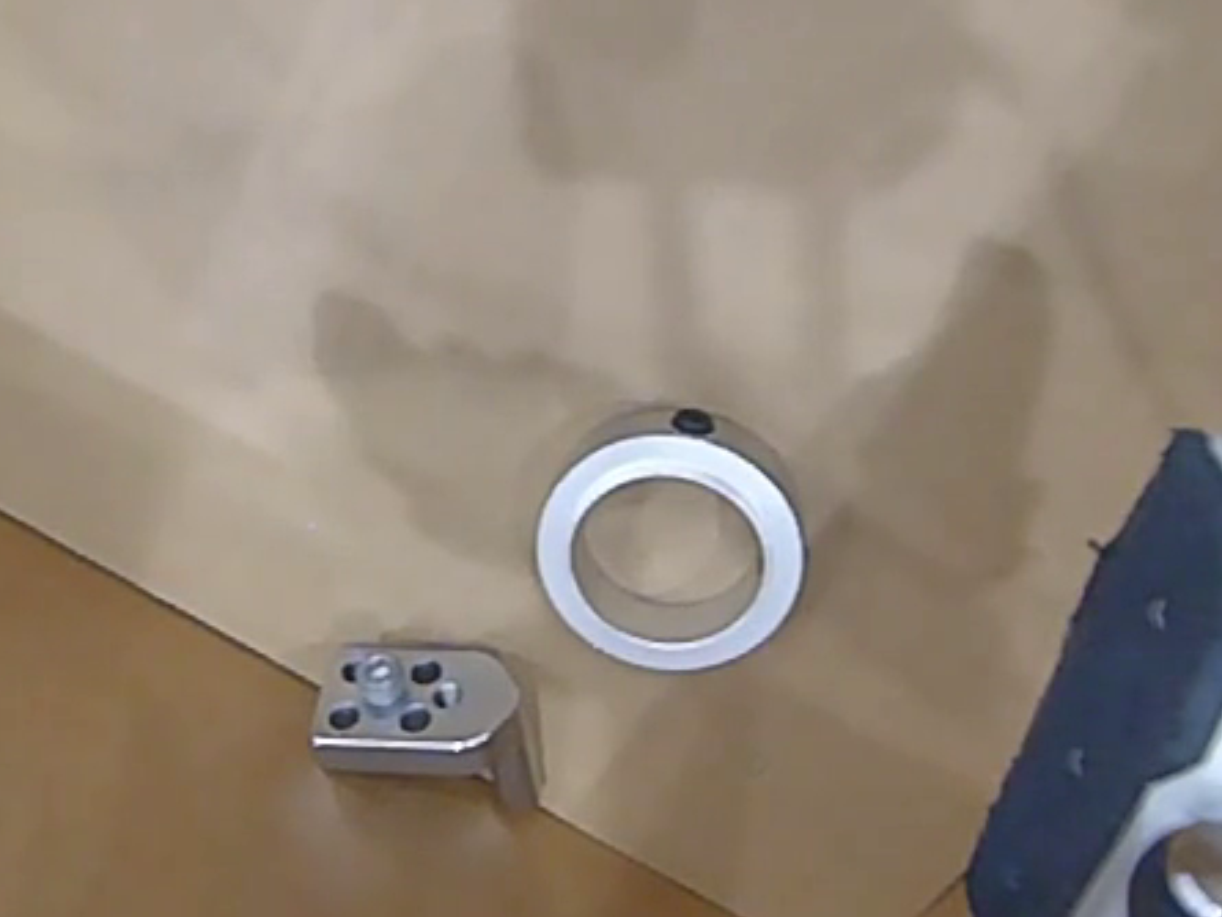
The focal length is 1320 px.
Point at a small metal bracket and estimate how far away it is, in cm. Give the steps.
Location: (396, 706)
Endpoints: (320, 692), (530, 735)
Size in pixels = √((530 - 320)² + (735 - 692)²) = 214 px
Physical size ≈ 4.4 cm
Depth = focal length × physical size / size in pixels = 1320 × 4.4 / 214 = 27.1 cm
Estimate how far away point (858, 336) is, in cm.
23.4
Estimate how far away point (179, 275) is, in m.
0.256
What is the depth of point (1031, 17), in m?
0.207
